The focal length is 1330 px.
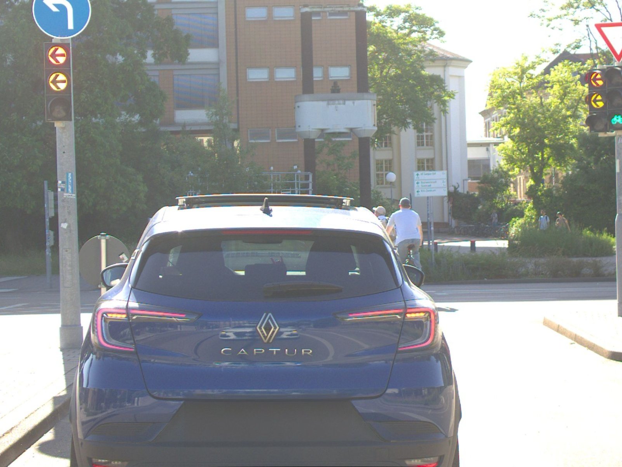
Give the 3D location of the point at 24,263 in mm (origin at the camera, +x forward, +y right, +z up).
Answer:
(51646, -11112, -1160)

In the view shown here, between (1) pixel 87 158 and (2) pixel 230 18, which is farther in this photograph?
(2) pixel 230 18

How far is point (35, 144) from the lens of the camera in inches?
2027

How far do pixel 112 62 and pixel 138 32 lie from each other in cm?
230

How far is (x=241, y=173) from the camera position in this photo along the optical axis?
41.0 metres

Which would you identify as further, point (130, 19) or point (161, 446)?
point (130, 19)

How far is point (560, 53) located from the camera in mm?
70538

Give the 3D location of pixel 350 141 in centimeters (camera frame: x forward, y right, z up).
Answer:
(6688, 197, 458)

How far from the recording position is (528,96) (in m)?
78.8

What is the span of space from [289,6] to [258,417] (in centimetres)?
7516

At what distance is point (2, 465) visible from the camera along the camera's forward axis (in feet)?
24.8

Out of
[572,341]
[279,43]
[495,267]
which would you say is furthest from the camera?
[279,43]

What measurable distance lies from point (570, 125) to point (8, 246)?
34085mm

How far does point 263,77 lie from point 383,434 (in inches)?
2937

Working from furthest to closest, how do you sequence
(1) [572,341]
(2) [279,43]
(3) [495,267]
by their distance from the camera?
(2) [279,43] → (3) [495,267] → (1) [572,341]

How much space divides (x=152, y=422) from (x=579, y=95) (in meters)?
76.2

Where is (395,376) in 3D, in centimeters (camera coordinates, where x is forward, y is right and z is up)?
(577, 36, -61)

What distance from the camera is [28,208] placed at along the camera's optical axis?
57.1 m

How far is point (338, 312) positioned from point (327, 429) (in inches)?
19.7

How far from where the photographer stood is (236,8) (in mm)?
79405

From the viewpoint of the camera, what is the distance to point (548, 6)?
6836cm

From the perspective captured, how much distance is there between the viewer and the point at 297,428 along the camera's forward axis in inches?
224

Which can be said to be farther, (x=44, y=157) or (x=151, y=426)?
(x=44, y=157)
